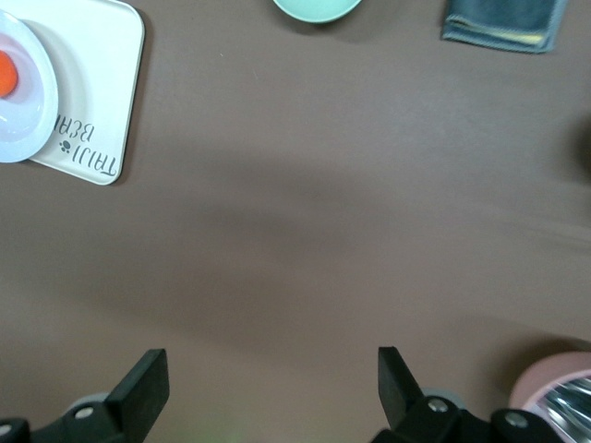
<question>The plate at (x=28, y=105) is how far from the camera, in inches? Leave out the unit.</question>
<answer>22.3</answer>
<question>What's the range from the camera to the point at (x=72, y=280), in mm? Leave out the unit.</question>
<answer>624</answer>
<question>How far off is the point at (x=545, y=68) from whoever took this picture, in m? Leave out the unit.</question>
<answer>0.419</answer>
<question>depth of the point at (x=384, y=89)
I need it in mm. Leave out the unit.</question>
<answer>460</answer>
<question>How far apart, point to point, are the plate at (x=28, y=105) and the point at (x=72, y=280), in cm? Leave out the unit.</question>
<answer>29.6</answer>
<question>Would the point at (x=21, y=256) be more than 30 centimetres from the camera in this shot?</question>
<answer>yes</answer>
